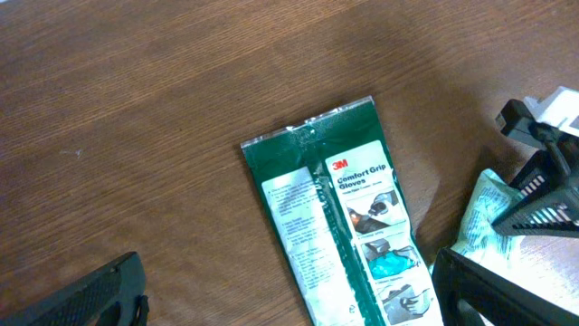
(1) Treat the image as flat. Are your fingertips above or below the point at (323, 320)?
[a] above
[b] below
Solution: [a]
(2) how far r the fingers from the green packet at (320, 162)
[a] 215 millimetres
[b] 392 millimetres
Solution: [a]
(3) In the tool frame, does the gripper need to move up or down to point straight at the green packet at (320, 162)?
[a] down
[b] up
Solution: [a]
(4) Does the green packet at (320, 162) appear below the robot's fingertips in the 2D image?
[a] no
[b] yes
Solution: [a]
